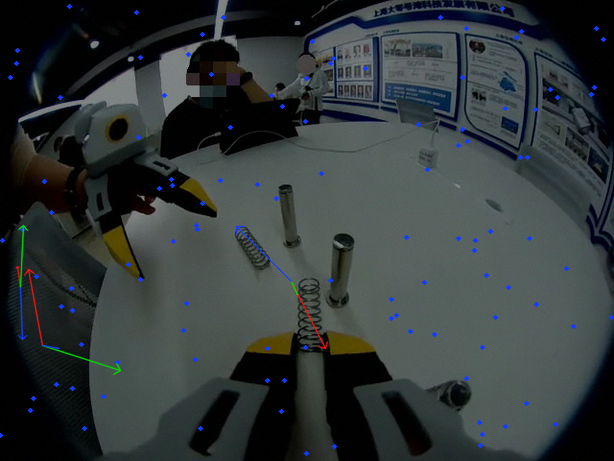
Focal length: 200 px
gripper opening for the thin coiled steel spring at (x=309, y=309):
1.7 centimetres
